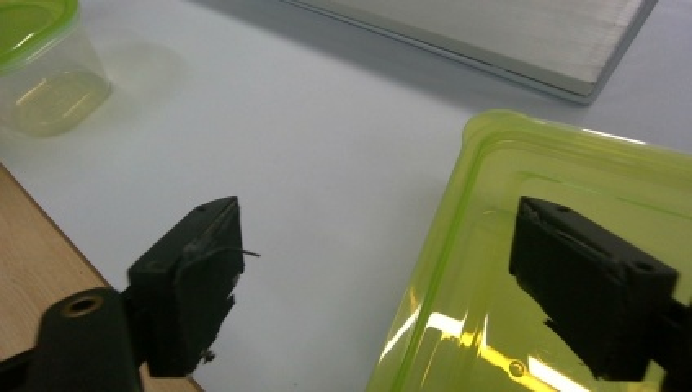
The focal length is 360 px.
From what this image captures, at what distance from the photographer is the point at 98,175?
0.744 ft

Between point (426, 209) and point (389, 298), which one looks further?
point (426, 209)

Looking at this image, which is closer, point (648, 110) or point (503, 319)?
point (503, 319)

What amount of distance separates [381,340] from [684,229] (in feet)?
0.506

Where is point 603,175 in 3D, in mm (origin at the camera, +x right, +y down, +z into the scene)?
(135, -10, 185)

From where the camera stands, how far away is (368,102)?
0.784ft

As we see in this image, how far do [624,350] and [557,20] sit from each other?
0.827ft

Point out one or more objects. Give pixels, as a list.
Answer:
- round container [41,74]

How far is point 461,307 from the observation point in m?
0.158

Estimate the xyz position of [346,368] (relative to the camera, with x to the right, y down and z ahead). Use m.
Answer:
(0.001, 0.073, 0.150)

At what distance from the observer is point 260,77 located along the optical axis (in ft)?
0.871

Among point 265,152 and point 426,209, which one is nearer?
point 426,209

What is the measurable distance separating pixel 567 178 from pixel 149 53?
1.064 feet

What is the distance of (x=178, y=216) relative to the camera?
20.3 centimetres

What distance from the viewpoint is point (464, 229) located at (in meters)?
0.178

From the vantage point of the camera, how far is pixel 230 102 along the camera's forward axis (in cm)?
25.3

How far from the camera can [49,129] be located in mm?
254

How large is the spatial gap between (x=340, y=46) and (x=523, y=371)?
243 millimetres
